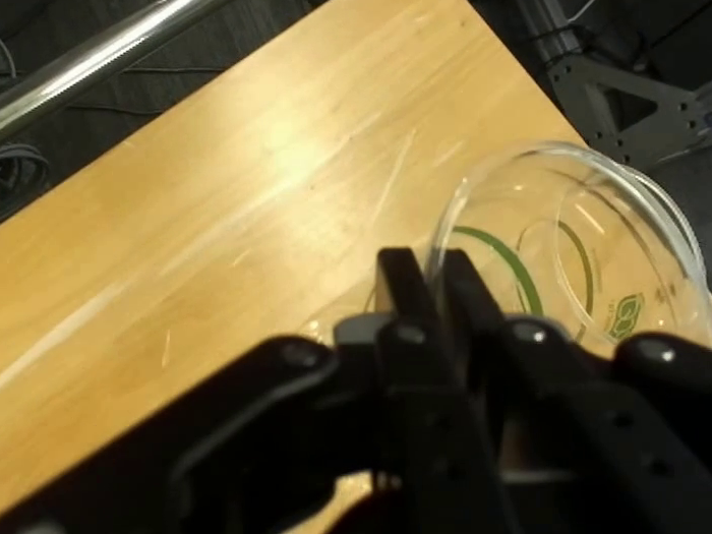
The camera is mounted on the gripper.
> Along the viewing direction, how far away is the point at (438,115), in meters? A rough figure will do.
0.48
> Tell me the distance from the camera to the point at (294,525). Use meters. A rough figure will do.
0.12
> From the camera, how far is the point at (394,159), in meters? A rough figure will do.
0.45
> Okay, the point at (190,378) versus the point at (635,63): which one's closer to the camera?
point at (190,378)
